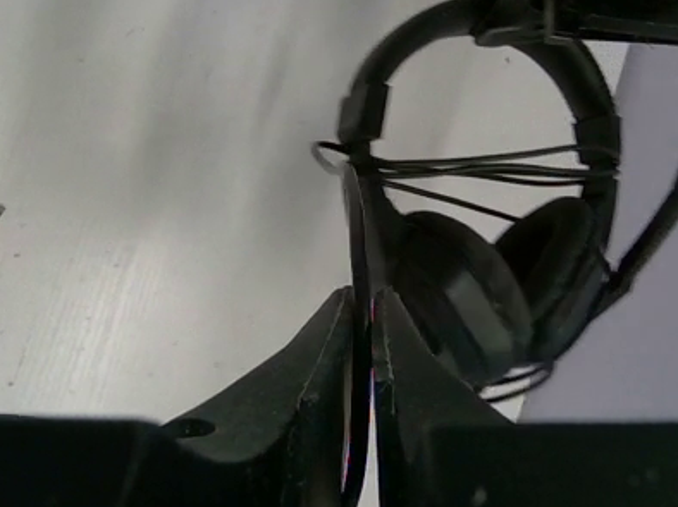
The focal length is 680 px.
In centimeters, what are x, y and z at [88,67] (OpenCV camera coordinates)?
(-14.0, -10.4, 38.4)

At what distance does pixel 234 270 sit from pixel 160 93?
0.427ft

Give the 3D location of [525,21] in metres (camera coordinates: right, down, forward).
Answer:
(0.083, -0.104, 0.291)

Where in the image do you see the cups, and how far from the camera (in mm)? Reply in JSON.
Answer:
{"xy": [496, 268], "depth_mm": 298}

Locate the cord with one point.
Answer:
(365, 243)

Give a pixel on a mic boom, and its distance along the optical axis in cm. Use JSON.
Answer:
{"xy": [651, 236], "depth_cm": 32.7}

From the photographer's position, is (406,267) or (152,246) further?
(152,246)

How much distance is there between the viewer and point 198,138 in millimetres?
436

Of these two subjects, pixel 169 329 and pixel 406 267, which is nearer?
pixel 406 267

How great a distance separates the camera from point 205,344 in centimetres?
47.3

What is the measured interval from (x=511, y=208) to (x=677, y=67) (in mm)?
266

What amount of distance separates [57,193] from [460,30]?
0.239 meters

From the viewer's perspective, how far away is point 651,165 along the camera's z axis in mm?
717

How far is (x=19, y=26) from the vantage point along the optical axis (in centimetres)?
35.8

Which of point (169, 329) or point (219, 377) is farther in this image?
point (219, 377)

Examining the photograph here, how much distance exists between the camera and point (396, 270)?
0.303 meters

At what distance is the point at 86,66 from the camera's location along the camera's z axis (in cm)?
38.3

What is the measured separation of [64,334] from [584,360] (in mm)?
542

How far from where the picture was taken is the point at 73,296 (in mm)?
407

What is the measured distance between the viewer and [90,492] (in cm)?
3.4
